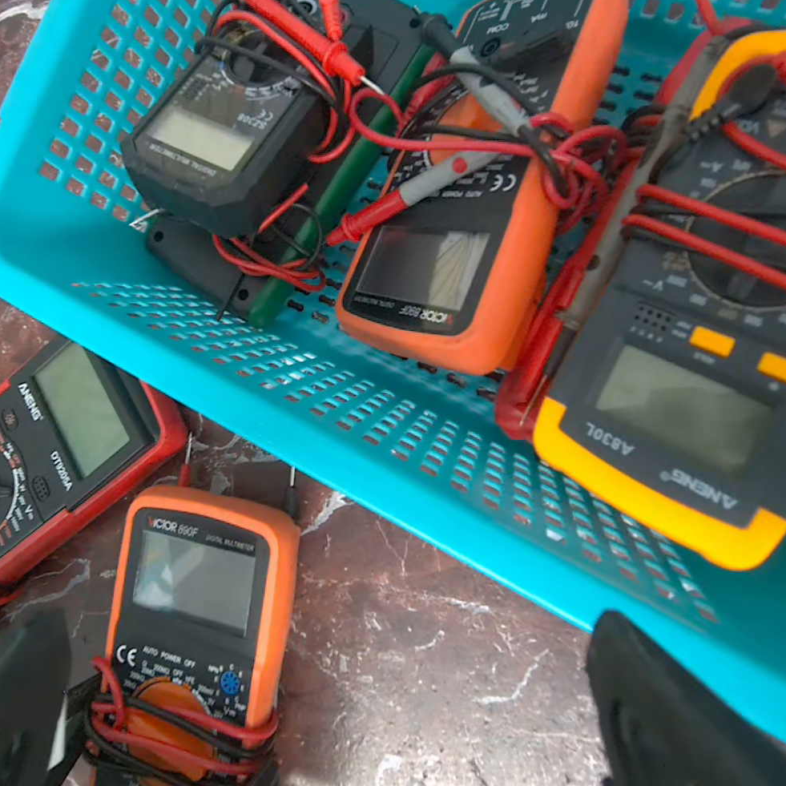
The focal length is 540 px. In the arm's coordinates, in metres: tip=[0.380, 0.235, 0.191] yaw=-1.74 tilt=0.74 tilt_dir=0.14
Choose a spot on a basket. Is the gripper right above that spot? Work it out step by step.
Basket: pixel (30, 248)
Going straight down, the gripper lands at: (418, 533)
Offset right in the image ≈ -0.153 m
Offset up in the image ≈ 0.113 m
Image right, in the arm's axes = (cos(yaw), sin(yaw)) = (cos(-1.74), sin(-1.74)) = (-0.168, -0.986)
Image up, in the arm's axes = (-sin(yaw), cos(yaw)) = (0.986, -0.168)
Move = offset right · image right + offset up · image up = -0.153 · (-0.168, -0.986) + 0.113 · (0.986, -0.168) = (0.137, 0.132) m
New position = tip + move = (0.380, 0.235) + (0.137, 0.132) = (0.517, 0.367) m
Distance to move = √(0.137² + 0.132²) = 0.190 m
Lined up (within 0.02 m)? 0.190 ≥ 0.02, so no
